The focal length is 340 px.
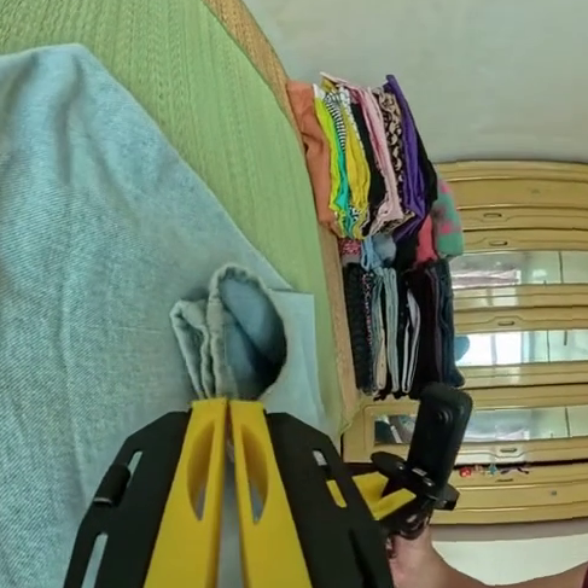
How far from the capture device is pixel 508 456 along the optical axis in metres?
2.166

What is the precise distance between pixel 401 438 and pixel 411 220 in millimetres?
1599

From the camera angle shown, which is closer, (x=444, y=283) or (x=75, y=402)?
(x=75, y=402)

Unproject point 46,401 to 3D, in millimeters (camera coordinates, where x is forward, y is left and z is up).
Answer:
(152, 140, -52)

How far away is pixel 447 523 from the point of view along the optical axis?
6.964ft

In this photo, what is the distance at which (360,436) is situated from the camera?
2.251 m

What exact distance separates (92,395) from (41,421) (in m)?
0.043

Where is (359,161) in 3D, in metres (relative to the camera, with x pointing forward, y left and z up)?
(1.230, -0.239, 0.484)

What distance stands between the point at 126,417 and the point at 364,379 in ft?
4.865

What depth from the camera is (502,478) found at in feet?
6.967

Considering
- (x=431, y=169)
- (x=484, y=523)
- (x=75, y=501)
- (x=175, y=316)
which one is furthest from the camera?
(x=484, y=523)

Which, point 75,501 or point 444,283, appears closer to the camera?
point 75,501

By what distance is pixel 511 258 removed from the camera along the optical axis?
2.382m

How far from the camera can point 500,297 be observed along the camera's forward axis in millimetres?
2369

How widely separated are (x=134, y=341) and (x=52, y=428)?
95 mm

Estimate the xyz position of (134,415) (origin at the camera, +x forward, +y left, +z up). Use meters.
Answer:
(0.217, 0.116, -0.084)

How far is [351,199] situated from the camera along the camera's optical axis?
4.046 ft

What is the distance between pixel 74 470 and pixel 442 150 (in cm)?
269.7

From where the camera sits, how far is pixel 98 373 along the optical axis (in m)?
0.195

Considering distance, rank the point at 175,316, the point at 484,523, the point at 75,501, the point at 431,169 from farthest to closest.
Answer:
1. the point at 484,523
2. the point at 431,169
3. the point at 175,316
4. the point at 75,501

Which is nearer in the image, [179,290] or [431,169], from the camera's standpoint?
[179,290]

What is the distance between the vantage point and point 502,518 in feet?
6.822

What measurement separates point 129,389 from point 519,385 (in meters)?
2.818
